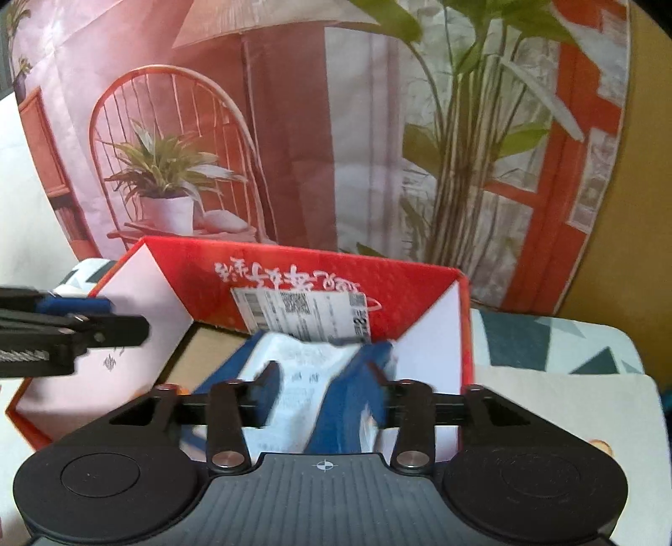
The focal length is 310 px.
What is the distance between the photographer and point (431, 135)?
31.3 cm

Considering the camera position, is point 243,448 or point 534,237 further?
point 534,237

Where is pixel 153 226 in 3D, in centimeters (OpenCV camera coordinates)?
(-36.5, -14.3, 59.0)

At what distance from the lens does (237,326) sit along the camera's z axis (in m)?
0.332

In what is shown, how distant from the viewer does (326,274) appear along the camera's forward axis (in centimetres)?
25.4

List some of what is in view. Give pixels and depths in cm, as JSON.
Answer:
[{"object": "geometric tablecloth", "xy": [546, 336], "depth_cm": 33.1}, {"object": "blurred bag", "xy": [311, 378], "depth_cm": 26.6}, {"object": "red box", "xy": [294, 252], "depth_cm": 25.0}]

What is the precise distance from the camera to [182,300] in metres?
0.331

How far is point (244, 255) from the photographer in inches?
10.48

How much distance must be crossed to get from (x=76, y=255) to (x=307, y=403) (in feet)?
3.130

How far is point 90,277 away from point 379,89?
57.8cm

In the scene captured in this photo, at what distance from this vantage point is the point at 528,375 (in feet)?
0.953

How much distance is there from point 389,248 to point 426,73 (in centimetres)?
23.9

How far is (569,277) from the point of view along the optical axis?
0.367 m

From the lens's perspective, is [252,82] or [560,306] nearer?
[252,82]

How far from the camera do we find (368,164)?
1.176 feet

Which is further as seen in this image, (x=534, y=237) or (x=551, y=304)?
(x=551, y=304)

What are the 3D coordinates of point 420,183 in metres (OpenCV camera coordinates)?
(0.114, -0.131, 0.351)

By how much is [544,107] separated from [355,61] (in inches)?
8.84
